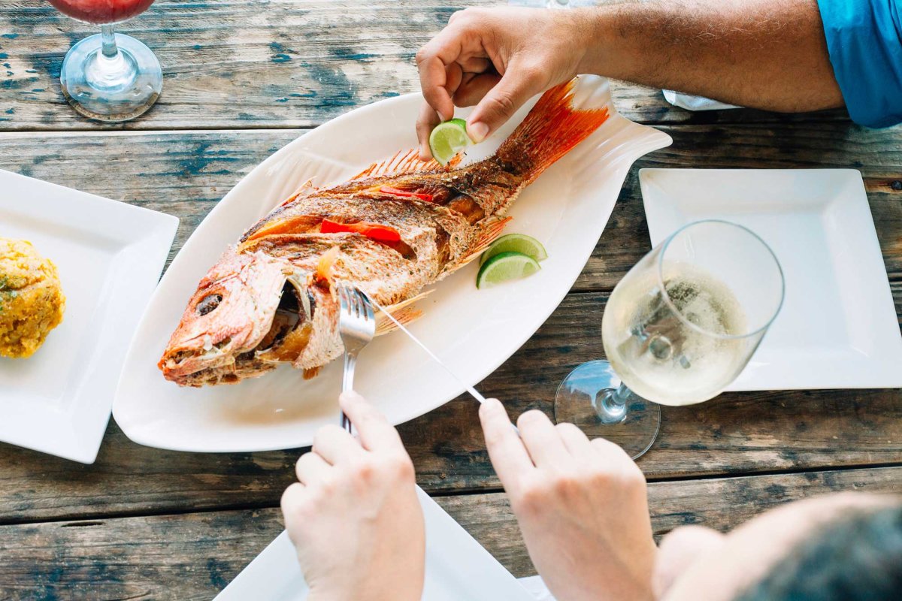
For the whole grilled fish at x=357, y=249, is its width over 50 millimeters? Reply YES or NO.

YES

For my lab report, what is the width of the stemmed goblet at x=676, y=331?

88 millimeters

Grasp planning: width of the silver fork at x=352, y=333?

24 millimeters

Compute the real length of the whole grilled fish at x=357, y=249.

364 millimeters

